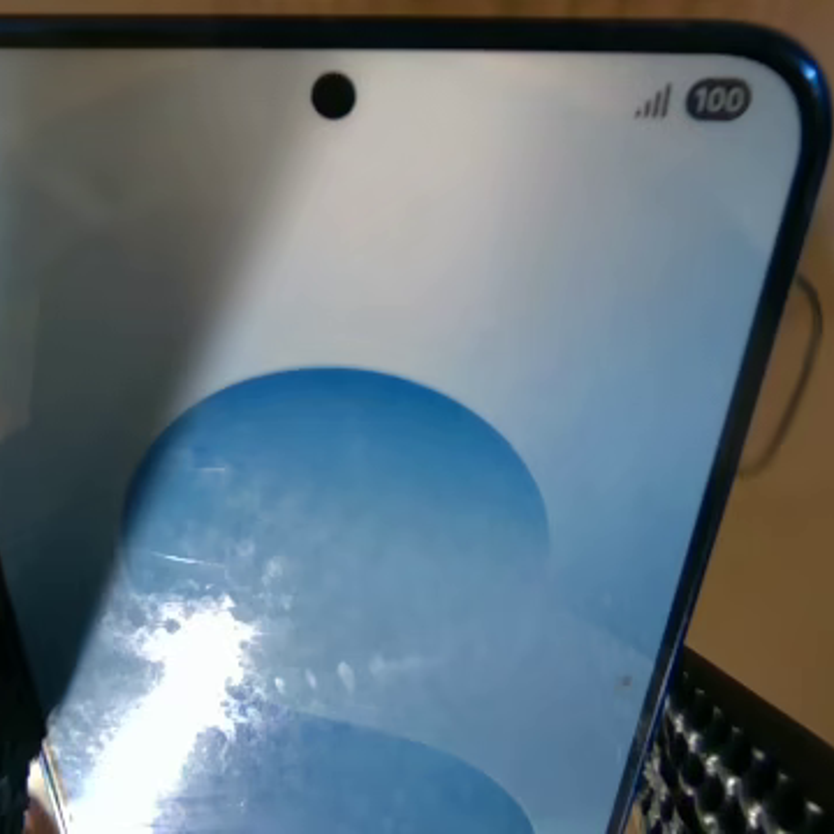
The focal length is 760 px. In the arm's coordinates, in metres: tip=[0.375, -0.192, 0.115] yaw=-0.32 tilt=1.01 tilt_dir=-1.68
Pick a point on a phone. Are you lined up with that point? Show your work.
Phone: at (348, 269)
Spot straight below the gripper: (334, 684)
Offset right in the image ≈ 0.014 m
Offset up in the image ≈ 0.038 m
Image right, in the arm's axes = (cos(yaw), sin(yaw)) = (cos(-0.32), sin(-0.32)) = (0.949, -0.315)
Image up, in the arm's axes = (-sin(yaw), cos(yaw)) = (0.315, 0.949)
Move = offset right × image right + offset up × image up = 0.014 × (0.949, -0.315) + 0.038 × (0.315, 0.949) = (0.025, 0.032) m
Goal = tip + move = (0.375, -0.192) + (0.025, 0.032) = (0.400, -0.160) m
Distance to move = √(0.025² + 0.032²) = 0.041 m
Lined up (within 0.02 m)? 0.041 ≥ 0.02, so no
